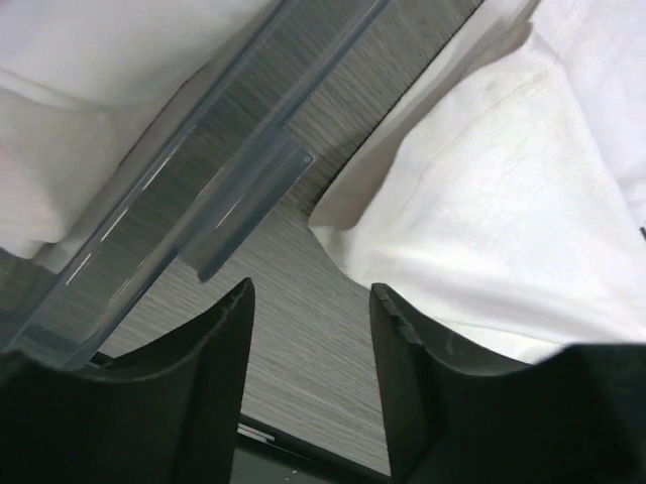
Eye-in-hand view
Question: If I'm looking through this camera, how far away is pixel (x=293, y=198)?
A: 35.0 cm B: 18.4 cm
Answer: B

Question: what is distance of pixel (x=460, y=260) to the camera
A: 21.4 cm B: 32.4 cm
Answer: A

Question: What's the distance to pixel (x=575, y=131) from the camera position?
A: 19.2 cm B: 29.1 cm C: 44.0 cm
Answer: A

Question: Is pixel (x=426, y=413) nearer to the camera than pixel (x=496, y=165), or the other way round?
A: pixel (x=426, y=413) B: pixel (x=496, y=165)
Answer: A

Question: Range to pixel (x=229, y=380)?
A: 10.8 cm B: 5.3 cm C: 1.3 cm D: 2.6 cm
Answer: A

